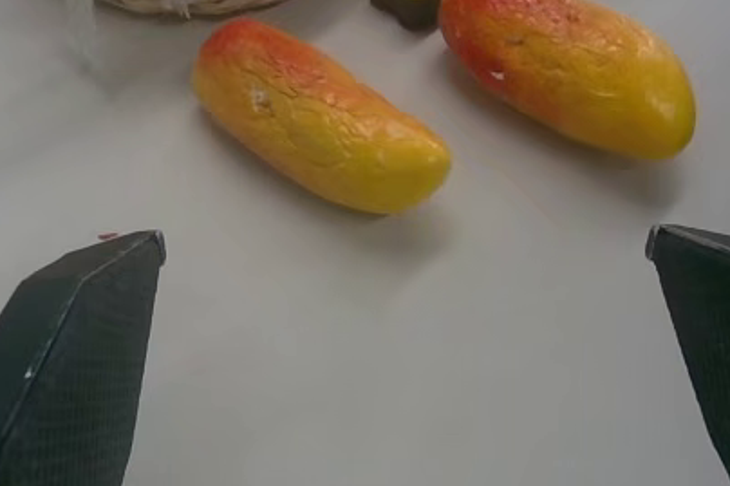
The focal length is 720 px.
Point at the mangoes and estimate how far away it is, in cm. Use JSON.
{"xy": [317, 116], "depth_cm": 23.8}
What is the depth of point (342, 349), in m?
0.239
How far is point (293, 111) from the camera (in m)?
0.243
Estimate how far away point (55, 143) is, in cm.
29.3
